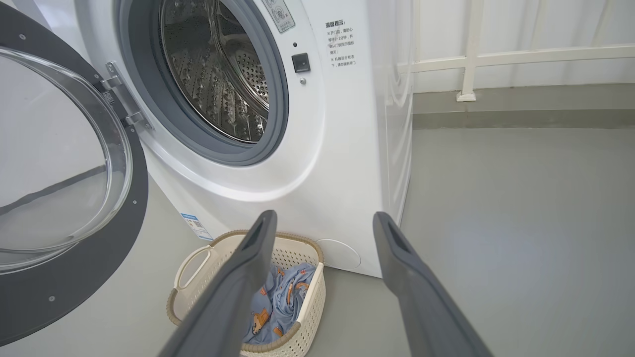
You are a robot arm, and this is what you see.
Input: Work out how far pixel (x=521, y=252) is from the white railing @ (x=471, y=55). Give it in m.
Output: 0.716 m.
Input: How do the low grey kerb @ (x=521, y=106) and the basket @ (x=191, y=258) compare, which is closer to the camera?
Output: The basket.
Input: Which of these two is further from the camera: the white railing @ (x=471, y=55), pixel (x=194, y=229)?
Output: The white railing @ (x=471, y=55).
Input: Depth of pixel (x=424, y=90) from the viewer? Give it in m.
Output: 1.062 m.
Input: If I'm looking through this camera, how far away is pixel (x=502, y=206)? Give it in m.
Output: 0.612 m.
Input: Report the depth value at pixel (x=304, y=343). Give it in m.
Output: 0.394 m.
